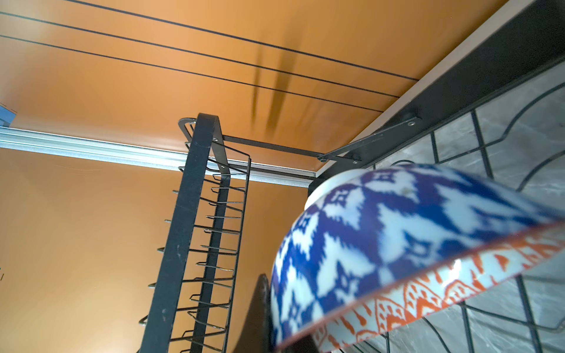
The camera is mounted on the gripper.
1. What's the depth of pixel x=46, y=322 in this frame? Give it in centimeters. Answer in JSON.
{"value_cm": 45.8}
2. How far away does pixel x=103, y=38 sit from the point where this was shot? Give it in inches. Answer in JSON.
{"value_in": 10.2}
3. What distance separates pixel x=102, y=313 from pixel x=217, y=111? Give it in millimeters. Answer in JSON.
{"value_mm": 538}
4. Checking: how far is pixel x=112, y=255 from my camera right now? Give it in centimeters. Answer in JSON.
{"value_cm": 51.7}
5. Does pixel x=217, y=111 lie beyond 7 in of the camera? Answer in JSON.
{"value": true}
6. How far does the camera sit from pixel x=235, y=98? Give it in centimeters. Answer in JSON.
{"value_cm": 34.7}
